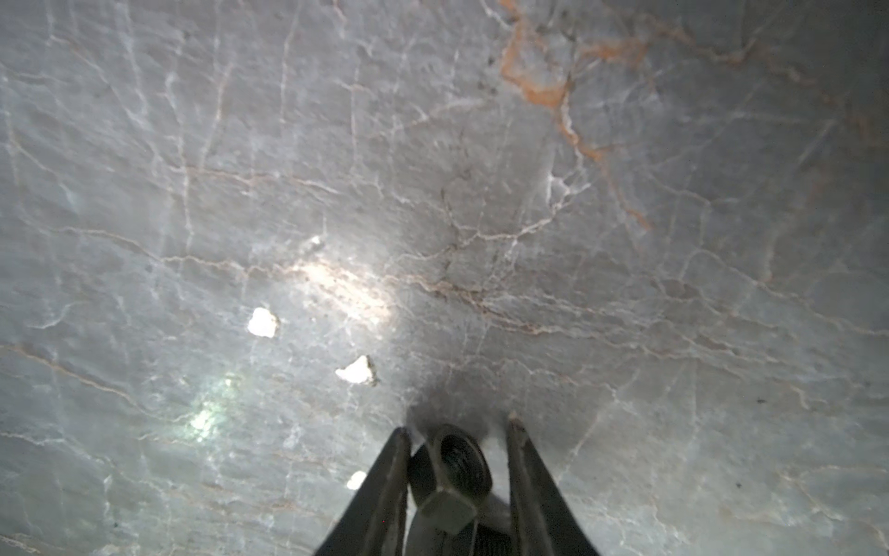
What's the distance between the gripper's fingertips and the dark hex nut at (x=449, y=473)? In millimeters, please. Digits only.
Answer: 12
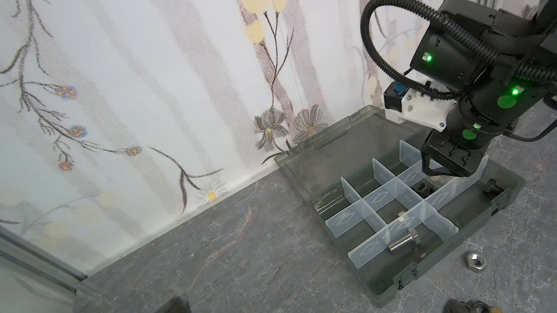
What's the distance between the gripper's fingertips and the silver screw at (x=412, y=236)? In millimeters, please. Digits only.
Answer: 349
